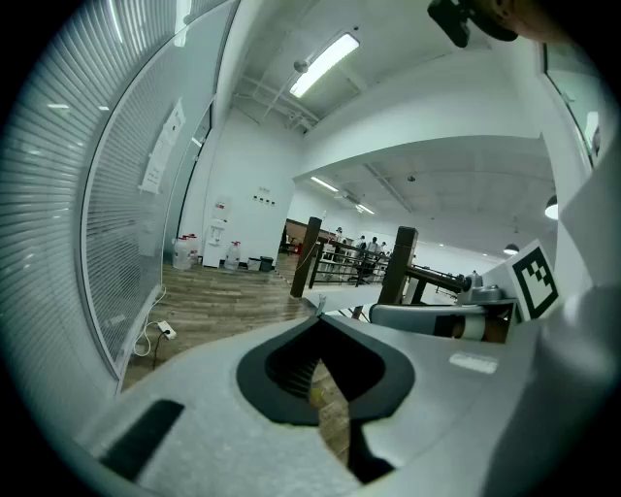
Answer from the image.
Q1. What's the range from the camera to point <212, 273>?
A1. About 2.145 m

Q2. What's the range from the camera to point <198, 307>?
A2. About 1.245 m

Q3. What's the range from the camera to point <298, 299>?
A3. About 2.215 m

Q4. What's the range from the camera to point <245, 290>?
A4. About 1.972 m

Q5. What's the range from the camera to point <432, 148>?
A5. About 1.047 m

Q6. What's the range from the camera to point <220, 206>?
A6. About 2.341 m

